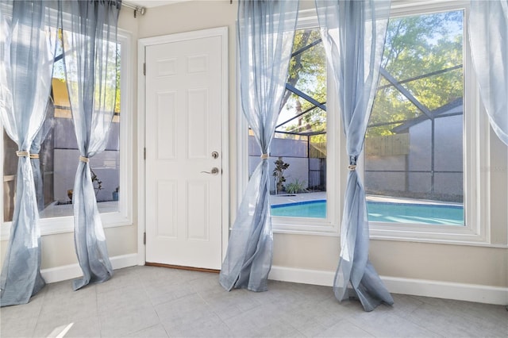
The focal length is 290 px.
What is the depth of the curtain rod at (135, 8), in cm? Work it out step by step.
Edge pixels: (121, 3), (146, 12)
True span ≈ 25.2 cm
Span in pixels = √((146 − 121)² + (12 − 3)²) = 27 px
Distance = focal length × true span / span in pixels = 290 × 25.2 / 27 = 270.7 cm
